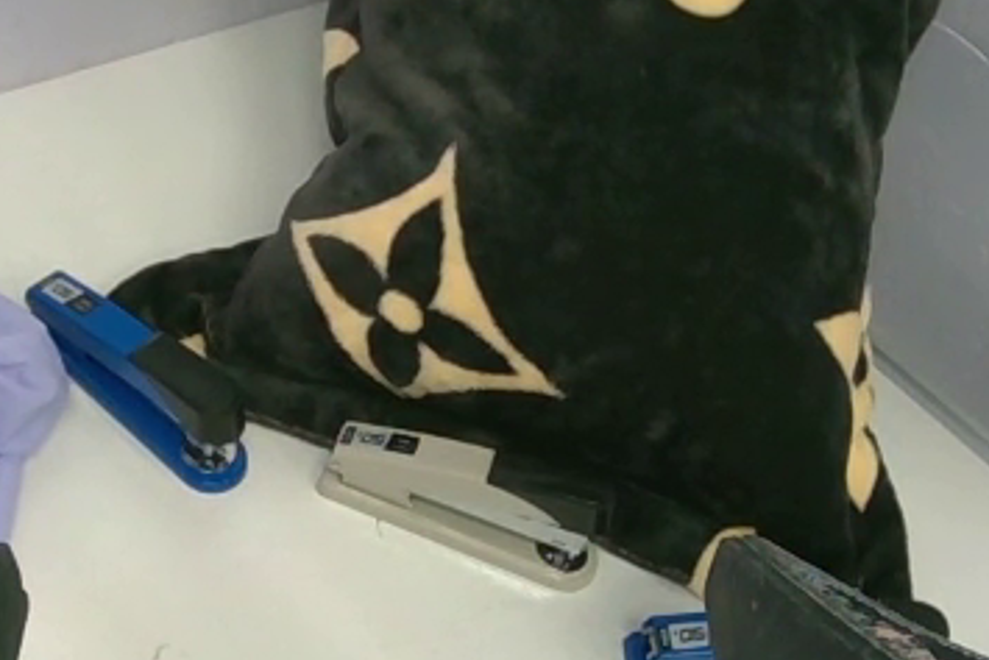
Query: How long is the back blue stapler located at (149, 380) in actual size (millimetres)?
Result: 148
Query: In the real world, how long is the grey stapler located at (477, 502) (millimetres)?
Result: 142
